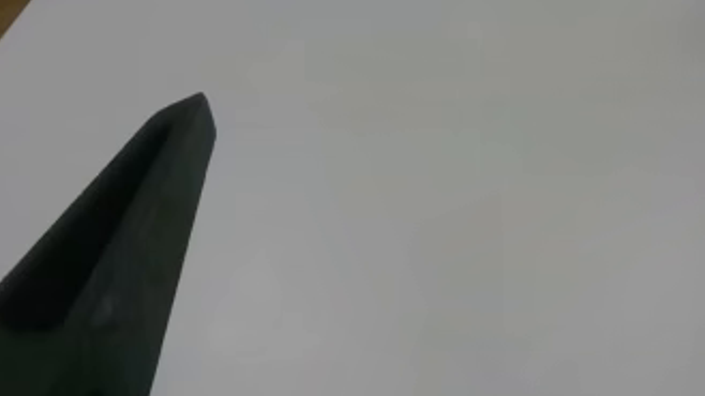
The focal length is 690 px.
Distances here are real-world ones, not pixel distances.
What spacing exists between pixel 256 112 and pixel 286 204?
0.212 feet

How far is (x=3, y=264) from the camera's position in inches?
11.69

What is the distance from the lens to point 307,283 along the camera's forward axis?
0.896 feet

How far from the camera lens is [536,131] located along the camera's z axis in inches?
12.49

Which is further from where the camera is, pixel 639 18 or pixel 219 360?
pixel 639 18

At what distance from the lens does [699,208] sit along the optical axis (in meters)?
0.28

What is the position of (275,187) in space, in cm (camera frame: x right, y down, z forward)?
(-3.2, -0.5, 30.9)

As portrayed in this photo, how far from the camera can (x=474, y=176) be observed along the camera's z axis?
0.30 metres

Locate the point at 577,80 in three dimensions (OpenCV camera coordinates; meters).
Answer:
(0.115, -0.060, 0.339)

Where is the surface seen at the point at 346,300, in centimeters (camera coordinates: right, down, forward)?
(-0.1, 3.8, 26.6)

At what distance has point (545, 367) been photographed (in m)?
0.24

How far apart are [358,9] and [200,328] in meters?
0.21

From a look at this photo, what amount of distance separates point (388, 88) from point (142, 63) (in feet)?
0.45

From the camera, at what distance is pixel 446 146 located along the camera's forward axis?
12.46 inches

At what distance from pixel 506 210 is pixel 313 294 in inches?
3.40

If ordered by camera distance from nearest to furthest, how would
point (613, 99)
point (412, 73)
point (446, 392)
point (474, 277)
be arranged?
1. point (446, 392)
2. point (474, 277)
3. point (613, 99)
4. point (412, 73)

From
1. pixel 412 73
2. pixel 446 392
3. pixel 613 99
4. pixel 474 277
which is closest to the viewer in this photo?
pixel 446 392

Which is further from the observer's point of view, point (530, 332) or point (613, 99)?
point (613, 99)

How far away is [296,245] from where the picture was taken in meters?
0.29

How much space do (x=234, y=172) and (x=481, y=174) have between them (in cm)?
11.0

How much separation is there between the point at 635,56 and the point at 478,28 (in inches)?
3.39

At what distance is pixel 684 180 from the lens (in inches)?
11.29

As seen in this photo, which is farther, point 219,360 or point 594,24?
point 594,24
